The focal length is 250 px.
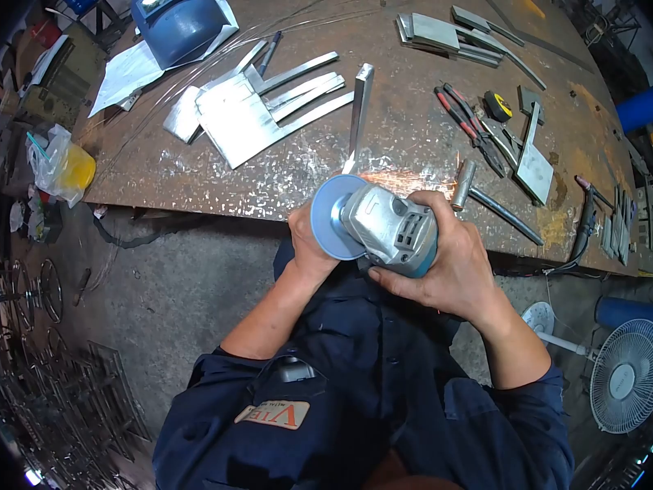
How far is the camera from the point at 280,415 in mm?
205

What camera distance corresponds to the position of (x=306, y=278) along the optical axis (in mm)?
334

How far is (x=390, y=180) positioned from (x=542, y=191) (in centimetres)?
30.7

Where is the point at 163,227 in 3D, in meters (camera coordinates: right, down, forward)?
(-0.760, -0.079, 0.990)

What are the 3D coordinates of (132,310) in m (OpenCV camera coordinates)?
(-1.081, 0.362, 1.049)

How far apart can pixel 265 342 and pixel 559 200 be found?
637 millimetres

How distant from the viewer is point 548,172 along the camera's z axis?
33.6cm

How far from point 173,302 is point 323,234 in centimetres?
112.4

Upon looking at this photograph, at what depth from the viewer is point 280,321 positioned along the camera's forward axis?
0.342m

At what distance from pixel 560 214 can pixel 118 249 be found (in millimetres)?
1824

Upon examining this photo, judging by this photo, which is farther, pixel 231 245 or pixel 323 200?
pixel 231 245

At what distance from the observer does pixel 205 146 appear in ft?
1.243

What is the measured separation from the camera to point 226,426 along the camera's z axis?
7.58 inches

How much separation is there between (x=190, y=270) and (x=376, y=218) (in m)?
1.064

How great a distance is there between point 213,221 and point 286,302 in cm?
82.8

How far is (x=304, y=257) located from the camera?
12.76 inches

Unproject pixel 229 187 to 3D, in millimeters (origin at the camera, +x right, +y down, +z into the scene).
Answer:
(-157, -93, 379)

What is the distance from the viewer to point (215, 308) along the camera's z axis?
1045 millimetres

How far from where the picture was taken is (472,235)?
208 mm
